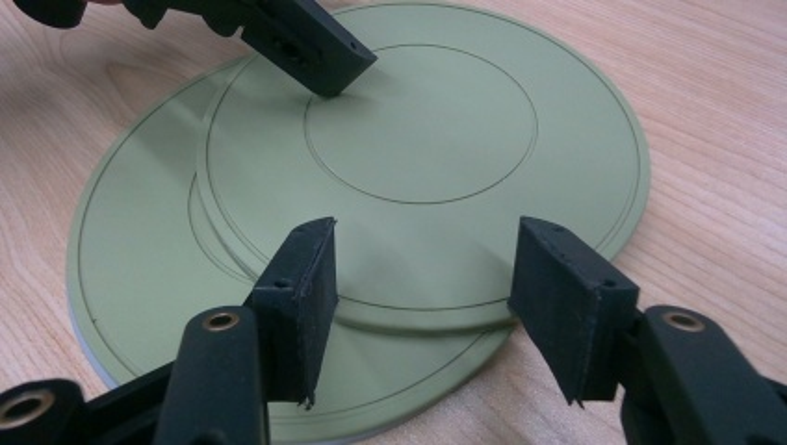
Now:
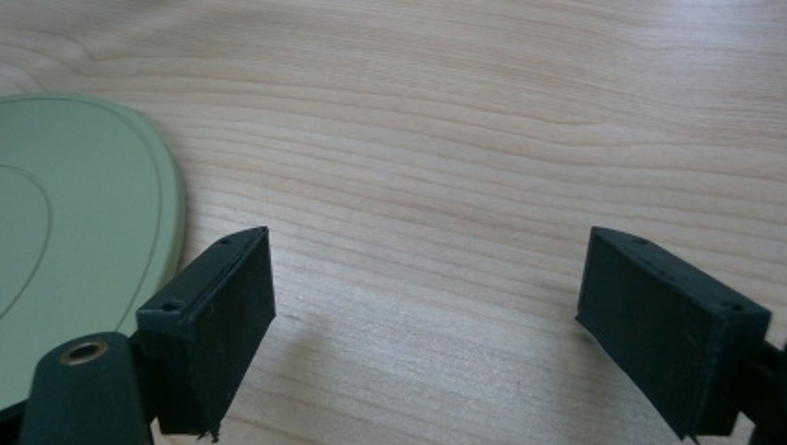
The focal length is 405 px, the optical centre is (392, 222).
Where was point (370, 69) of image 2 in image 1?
[719, 122]
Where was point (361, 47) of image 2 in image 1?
[706, 95]
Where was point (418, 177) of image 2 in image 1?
[784, 253]
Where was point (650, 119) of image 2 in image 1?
out of view
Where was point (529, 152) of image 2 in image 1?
out of view
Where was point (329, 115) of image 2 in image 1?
[677, 157]
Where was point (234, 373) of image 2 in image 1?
on the gripper
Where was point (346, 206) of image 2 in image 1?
[703, 256]
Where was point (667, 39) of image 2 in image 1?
out of view
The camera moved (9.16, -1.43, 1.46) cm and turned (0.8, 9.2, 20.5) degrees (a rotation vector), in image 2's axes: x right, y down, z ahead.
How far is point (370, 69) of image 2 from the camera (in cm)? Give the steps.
Same point in image 1: (719, 122)
Lens distortion: small
With the camera's turn undone = (719, 122) rotated by (-0.8, -9.2, -20.5) degrees = (576, 51)
Shift in x = 576 - 370 = 206 px
Pixels from centre = 576 - 392 = 184 px
Depth = (focal length * move right - pixels from centre * move ahead) / shift = (405 * 9.16 - 184 * 1.46) / 206 = (3709.8 - 268.64) / 206 = 3441.16 / 206 = 16.7 cm
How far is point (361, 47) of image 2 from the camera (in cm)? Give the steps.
Same point in image 1: (706, 95)
Lens distortion: small
With the camera's turn undone = (706, 95) rotated by (-0.8, -9.2, -20.5) degrees = (558, 31)
Shift in x = 558 - 361 = 197 px
Pixels from centre = 558 - 392 = 166 px
Depth = (focal length * move right - pixels from centre * move ahead) / shift = (405 * 9.16 - 166 * 1.46) / 197 = (3709.8 - 242.36) / 197 = 3467.44 / 197 = 17.6 cm
